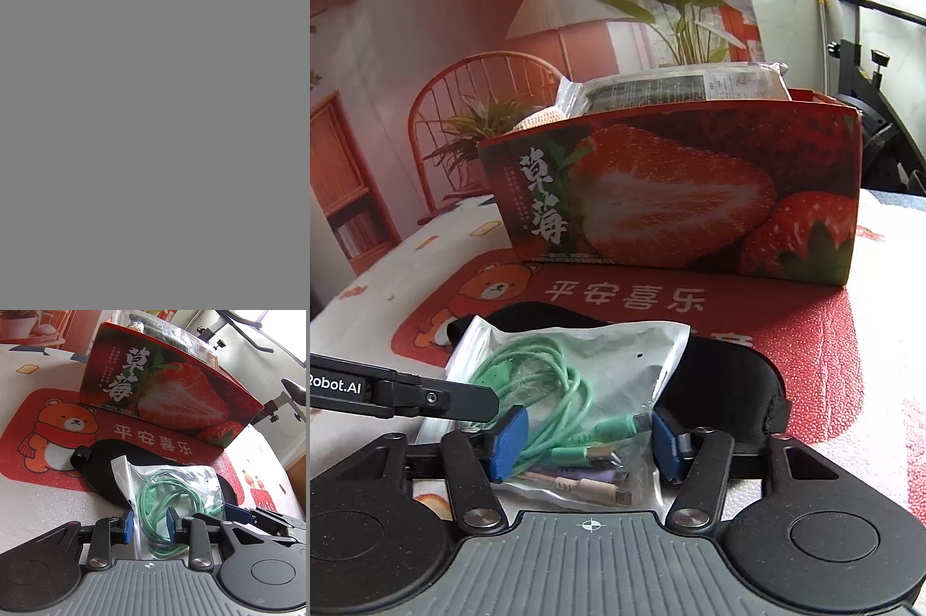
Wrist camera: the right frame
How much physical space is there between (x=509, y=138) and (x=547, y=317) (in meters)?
0.155

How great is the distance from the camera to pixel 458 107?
0.665m

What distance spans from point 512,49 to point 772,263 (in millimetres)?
745

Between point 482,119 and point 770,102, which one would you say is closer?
point 770,102

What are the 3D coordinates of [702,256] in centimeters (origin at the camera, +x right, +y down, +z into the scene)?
(6.5, -4.0, 26.4)

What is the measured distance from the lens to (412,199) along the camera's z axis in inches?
30.14

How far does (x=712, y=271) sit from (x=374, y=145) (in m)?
0.859

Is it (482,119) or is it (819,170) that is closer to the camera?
(819,170)

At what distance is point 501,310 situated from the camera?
28.2cm

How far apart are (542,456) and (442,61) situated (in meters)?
0.857

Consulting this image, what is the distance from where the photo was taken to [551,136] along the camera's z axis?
0.817 ft

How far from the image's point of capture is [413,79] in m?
0.594

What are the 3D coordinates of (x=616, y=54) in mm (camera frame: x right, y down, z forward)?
(10, -584, 657)

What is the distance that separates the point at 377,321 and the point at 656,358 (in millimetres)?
332

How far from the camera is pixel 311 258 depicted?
1011 millimetres

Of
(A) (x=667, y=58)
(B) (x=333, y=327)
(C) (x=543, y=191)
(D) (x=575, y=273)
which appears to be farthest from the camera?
(A) (x=667, y=58)

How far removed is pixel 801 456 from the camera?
0.076 meters

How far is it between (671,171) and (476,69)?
2.262 feet

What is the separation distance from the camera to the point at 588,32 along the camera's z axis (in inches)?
24.31

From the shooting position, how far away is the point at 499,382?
17.0 centimetres

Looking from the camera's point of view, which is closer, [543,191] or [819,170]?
[819,170]

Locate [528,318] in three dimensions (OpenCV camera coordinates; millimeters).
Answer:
(-68, 7, 263)

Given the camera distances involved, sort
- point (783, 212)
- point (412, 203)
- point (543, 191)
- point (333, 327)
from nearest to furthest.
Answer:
point (783, 212) < point (543, 191) < point (333, 327) < point (412, 203)
